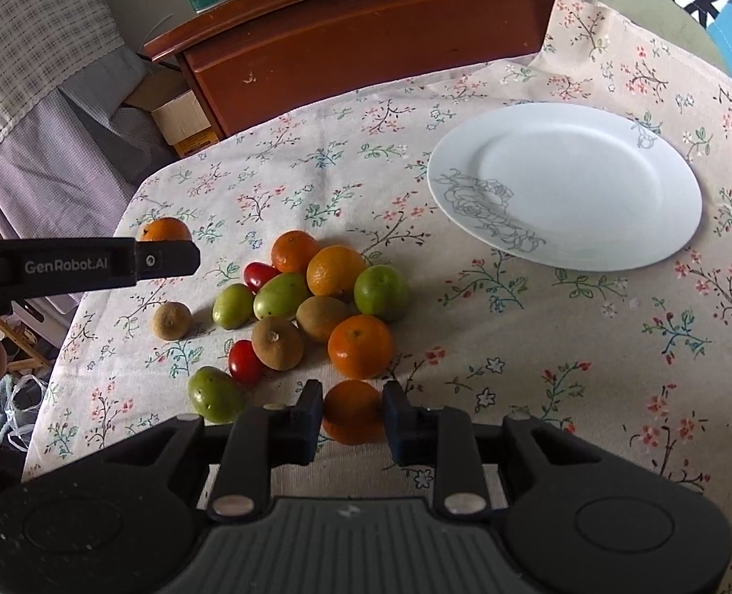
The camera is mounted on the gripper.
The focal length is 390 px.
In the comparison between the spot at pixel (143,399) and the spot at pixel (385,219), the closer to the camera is the spot at pixel (143,399).
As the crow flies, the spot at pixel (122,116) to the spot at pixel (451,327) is 59.5 cm.
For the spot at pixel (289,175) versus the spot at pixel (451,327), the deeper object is the spot at pixel (289,175).
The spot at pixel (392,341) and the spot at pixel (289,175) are 21.1 cm apart.
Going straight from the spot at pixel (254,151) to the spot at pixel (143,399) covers 29.3 cm.
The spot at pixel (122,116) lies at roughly 48.8 cm from the camera.
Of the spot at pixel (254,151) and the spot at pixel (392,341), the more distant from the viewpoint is the spot at pixel (254,151).
